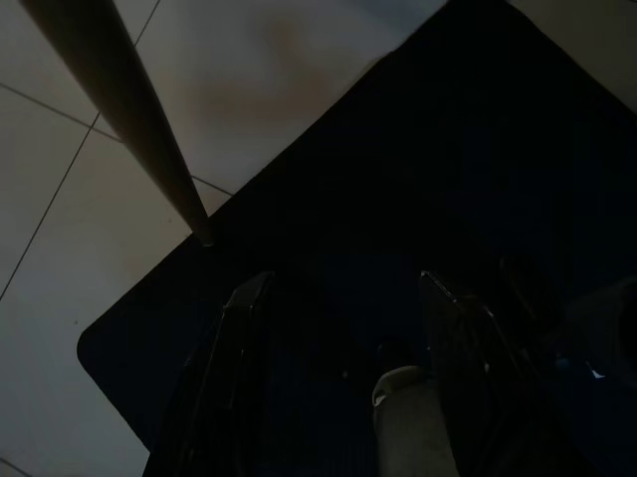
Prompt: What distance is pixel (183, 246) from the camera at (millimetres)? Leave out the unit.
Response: 646

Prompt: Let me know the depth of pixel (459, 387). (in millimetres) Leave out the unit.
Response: 82

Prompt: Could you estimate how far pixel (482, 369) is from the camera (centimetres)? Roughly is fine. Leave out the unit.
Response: 7

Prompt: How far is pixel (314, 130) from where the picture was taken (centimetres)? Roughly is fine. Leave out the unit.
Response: 66

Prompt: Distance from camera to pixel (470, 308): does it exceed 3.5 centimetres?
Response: yes

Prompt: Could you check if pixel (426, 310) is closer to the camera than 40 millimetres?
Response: no

